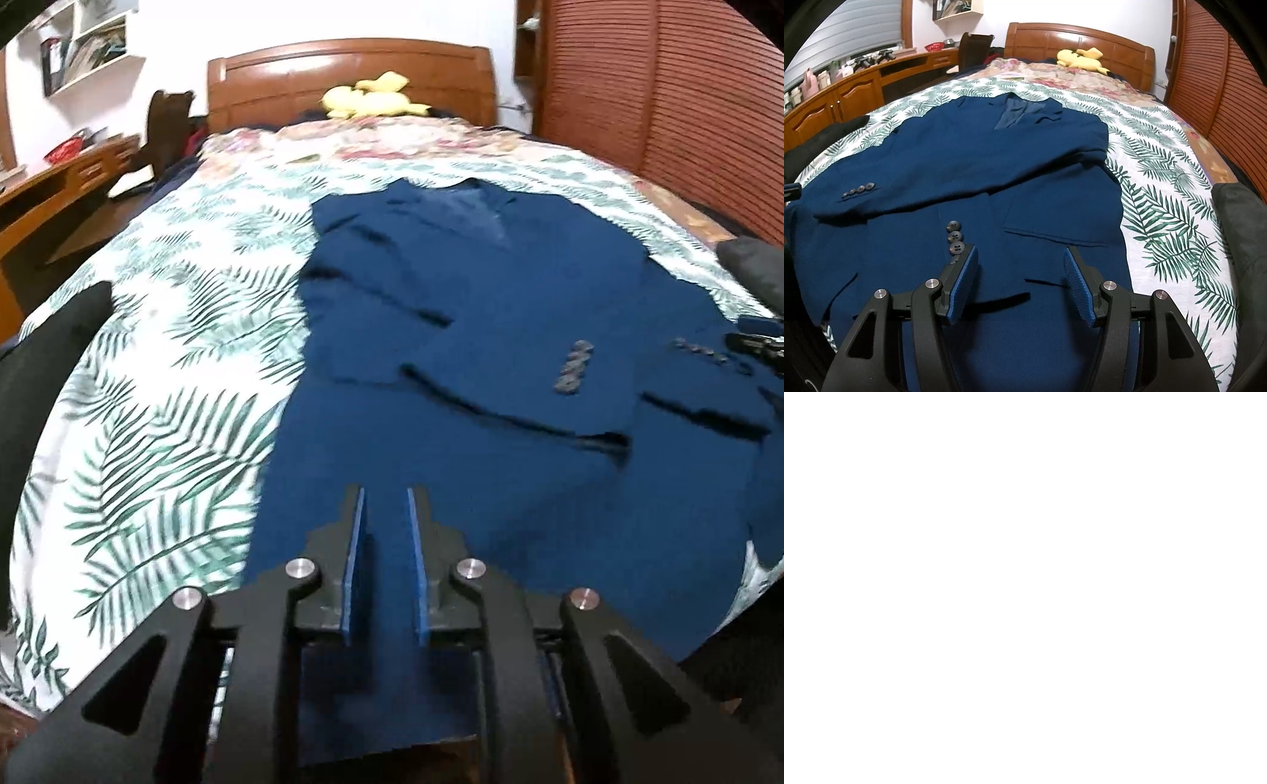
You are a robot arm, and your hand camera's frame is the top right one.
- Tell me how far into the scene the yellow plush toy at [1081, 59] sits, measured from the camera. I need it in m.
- approximately 1.163 meters
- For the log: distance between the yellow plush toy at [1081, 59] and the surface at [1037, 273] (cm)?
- approximately 169.1 centimeters
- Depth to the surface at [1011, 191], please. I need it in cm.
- approximately 20.8 centimeters
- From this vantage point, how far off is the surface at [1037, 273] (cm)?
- approximately 13.5 centimeters
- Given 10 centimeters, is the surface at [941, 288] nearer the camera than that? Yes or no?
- yes
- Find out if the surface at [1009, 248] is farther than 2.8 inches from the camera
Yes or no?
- yes
